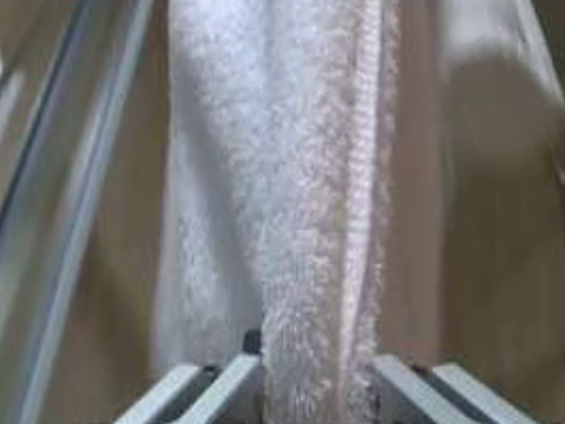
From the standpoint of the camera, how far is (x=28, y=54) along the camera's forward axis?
0.893 metres

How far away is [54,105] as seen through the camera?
508mm

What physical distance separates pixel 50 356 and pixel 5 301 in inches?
1.94

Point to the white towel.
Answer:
(295, 26)

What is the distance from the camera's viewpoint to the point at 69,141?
48.2cm

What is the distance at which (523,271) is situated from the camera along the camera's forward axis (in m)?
1.202

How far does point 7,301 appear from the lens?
0.422 metres

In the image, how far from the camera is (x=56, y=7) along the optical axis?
2.710ft

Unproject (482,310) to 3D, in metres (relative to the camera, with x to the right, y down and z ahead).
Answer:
(0.354, 0.127, 1.252)

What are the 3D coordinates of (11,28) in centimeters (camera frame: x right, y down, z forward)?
(-40.4, -20.6, 101.0)

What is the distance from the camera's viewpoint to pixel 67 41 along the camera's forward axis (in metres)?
0.549

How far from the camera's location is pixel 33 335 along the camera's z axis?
0.402 m
